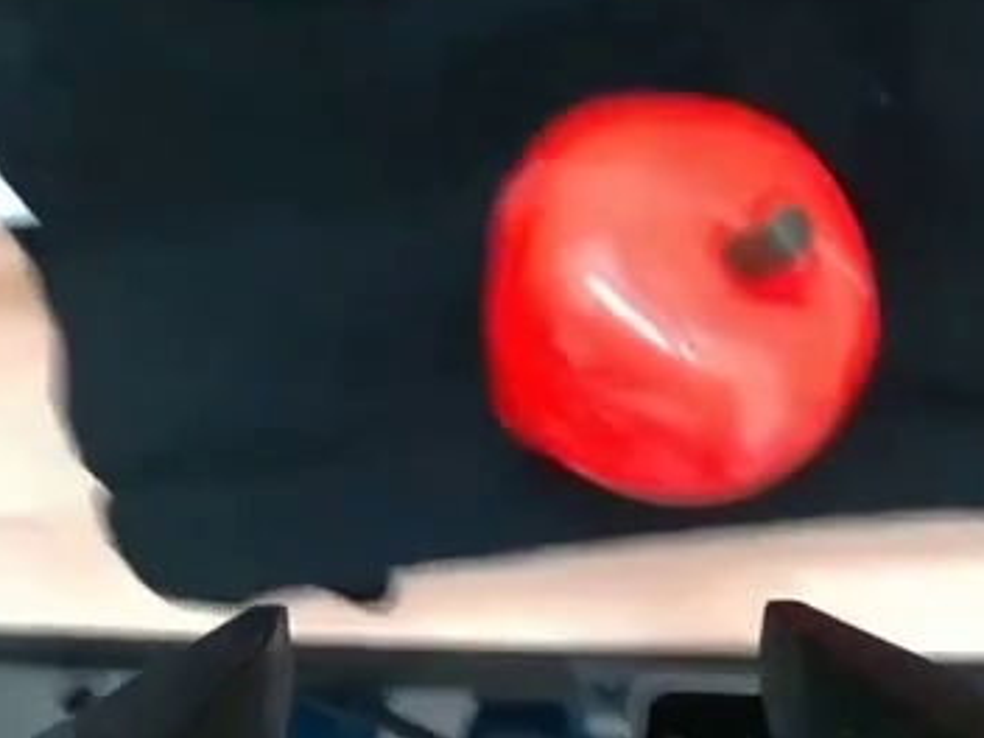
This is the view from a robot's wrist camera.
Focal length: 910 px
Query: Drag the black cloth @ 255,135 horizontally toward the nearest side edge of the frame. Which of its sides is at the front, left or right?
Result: Left.
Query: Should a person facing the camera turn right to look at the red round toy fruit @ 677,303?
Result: No.
